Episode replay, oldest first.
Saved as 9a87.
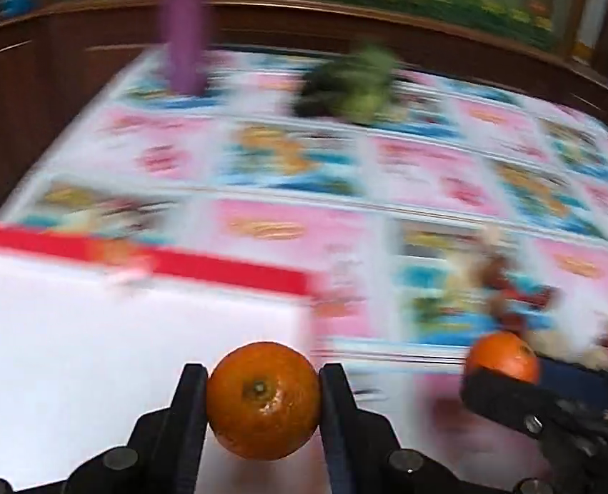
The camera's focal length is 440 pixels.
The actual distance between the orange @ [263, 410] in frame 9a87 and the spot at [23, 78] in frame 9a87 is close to 145.8 cm.
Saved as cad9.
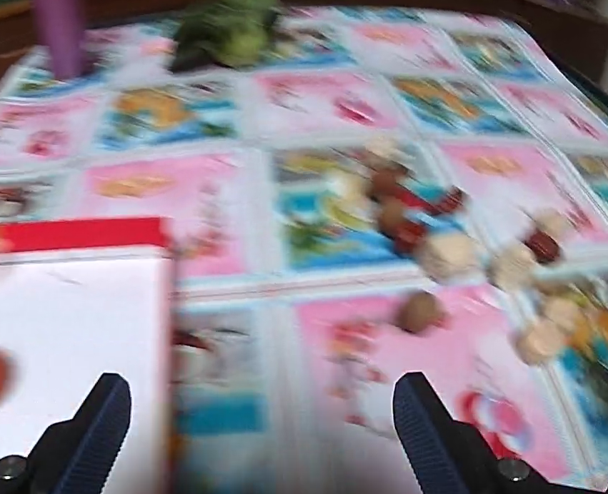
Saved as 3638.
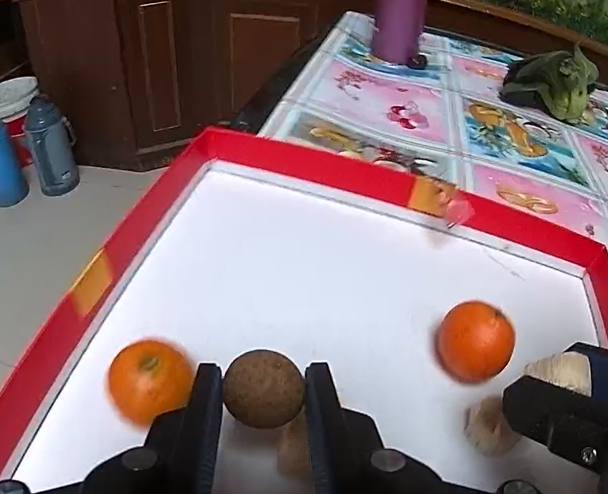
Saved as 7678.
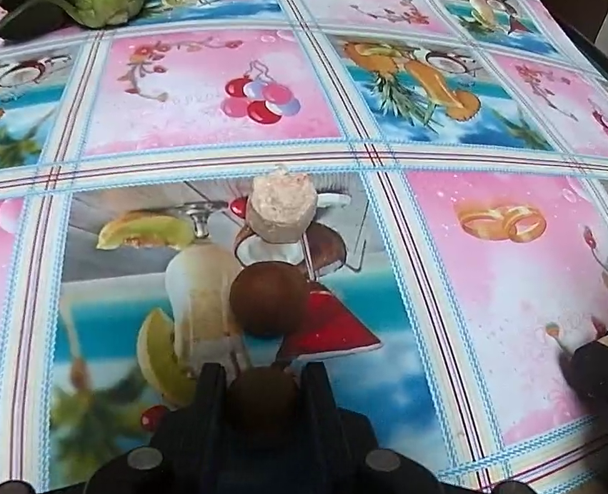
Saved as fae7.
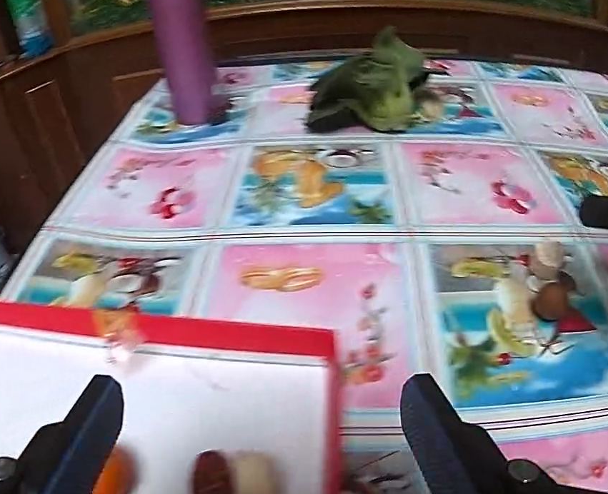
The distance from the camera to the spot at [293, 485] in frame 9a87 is 17.8 cm.
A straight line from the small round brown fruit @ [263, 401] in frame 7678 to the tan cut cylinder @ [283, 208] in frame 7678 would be 6.7 cm long.
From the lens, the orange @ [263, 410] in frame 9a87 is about 9.8 cm away.
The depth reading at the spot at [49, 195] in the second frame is 28.3 cm.
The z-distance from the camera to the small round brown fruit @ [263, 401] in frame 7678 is 10.3 cm.
